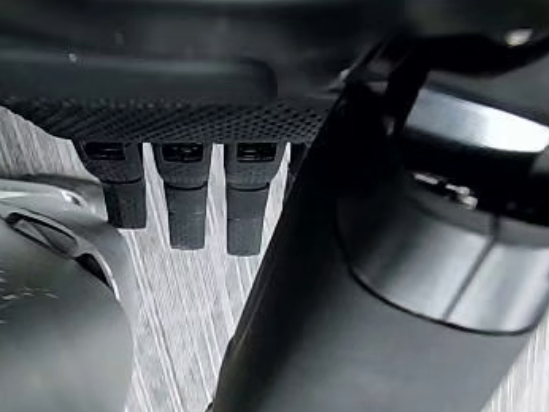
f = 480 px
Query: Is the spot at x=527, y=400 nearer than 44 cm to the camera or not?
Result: No.
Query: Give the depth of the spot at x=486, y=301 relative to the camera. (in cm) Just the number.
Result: 5.1
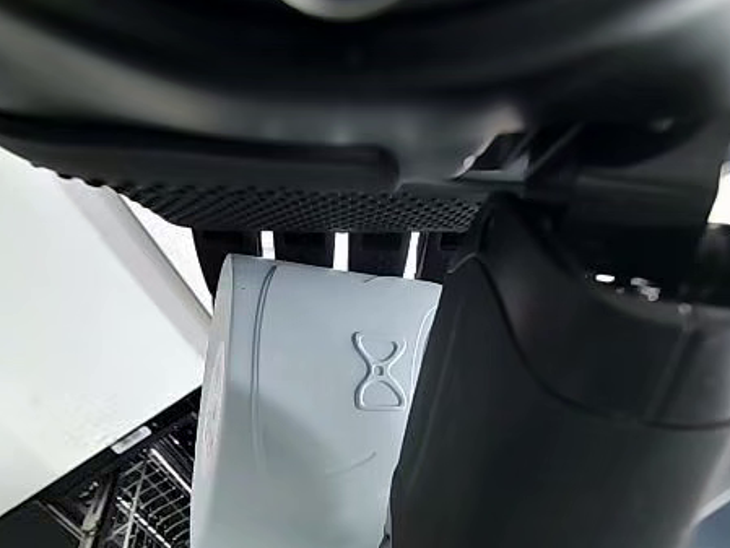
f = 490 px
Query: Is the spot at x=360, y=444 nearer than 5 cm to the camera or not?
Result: No.
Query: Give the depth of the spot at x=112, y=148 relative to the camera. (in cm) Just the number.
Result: 5.8
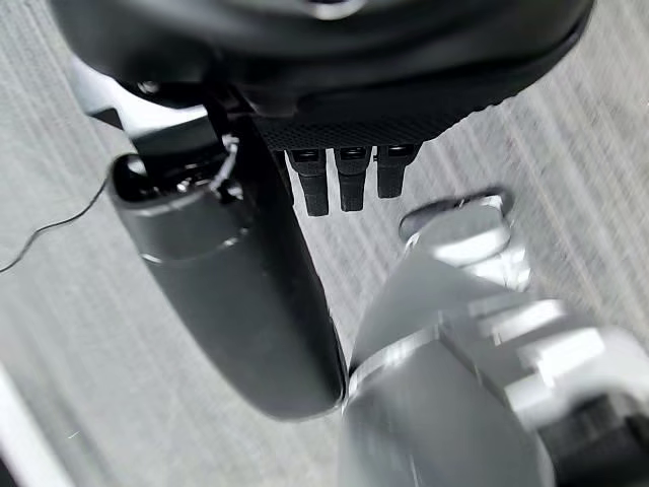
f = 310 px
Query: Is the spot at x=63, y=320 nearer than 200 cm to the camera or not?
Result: Yes.
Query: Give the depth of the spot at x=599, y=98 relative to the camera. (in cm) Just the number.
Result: 48.2
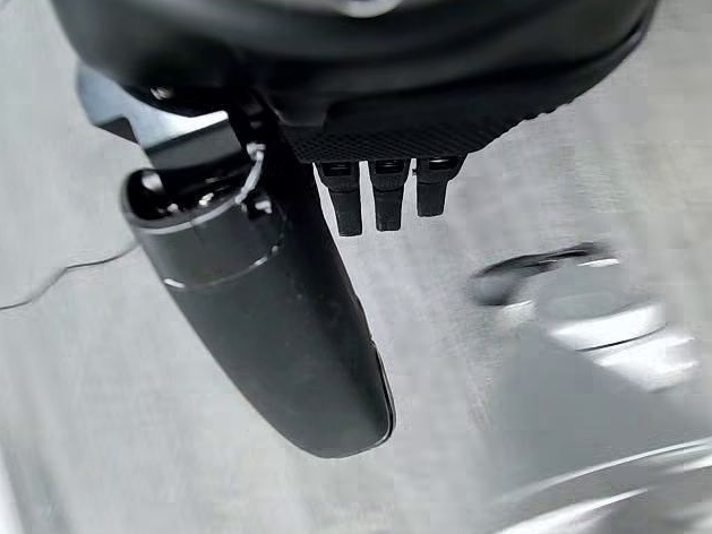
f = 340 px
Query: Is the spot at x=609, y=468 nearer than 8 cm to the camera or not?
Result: No.
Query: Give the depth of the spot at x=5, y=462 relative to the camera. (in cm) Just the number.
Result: 103.1
